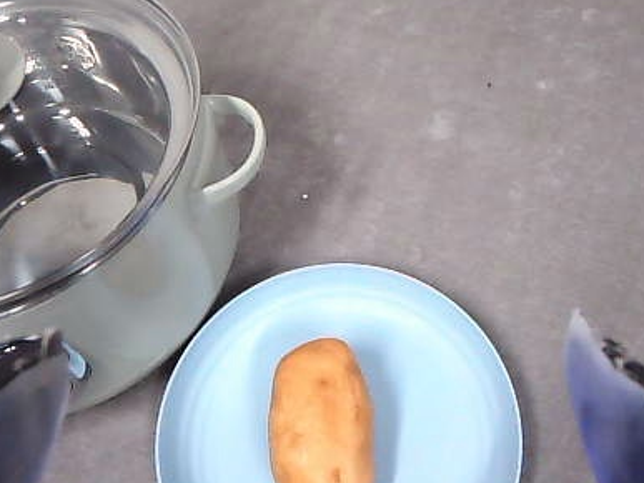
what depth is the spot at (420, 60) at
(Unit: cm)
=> Roughly 58.4 centimeters
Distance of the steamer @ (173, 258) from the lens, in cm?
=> Roughly 40.4 centimeters
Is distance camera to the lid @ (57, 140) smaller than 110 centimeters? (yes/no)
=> Yes
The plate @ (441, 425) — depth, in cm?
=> Roughly 43.1 centimeters
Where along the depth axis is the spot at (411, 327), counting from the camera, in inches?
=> Roughly 18.0 inches
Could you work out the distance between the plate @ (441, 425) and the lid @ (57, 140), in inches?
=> Roughly 12.4 inches
